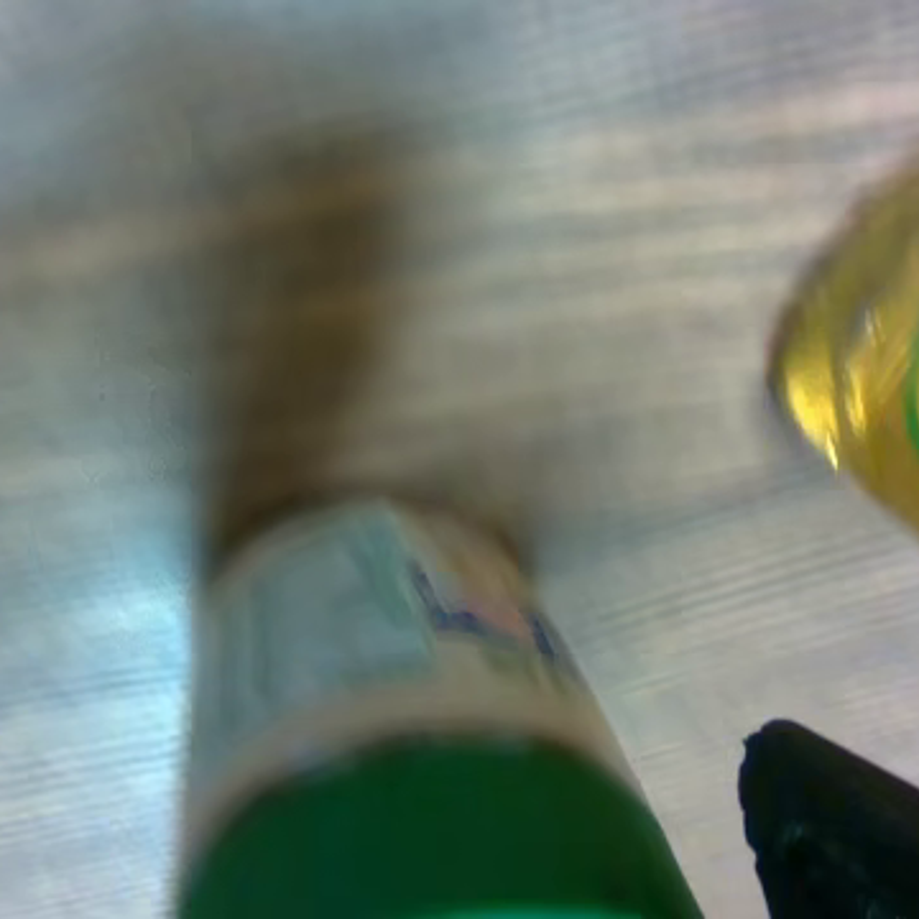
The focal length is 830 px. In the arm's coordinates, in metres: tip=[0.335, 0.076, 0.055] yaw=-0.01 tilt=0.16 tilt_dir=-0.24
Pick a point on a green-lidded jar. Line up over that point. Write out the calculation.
Green-lidded jar: pixel (414, 790)
Where the gripper would land: (345, 759)
Error right in the image ≈ 0.006 m
Error up in the image ≈ 0.002 m
Image right, in the arm's axes = (cos(yaw), sin(yaw)) = (cos(-0.01), sin(-0.01)) = (1.000, -0.010)
Image up, in the arm's axes = (-sin(yaw), cos(yaw)) = (0.010, 1.000)
Move = error right × image right + error up × image up = 0.006 × (1.000, -0.010) + 0.002 × (0.010, 1.000) = (0.006, 0.002) m
New position = tip + move = (0.335, 0.076) + (0.006, 0.002) = (0.341, 0.078) m
Distance to move = √(0.006² + 0.002²) = 0.006 m
Lined up already (within 0.02 m)? 0.006 < 0.02, so yes
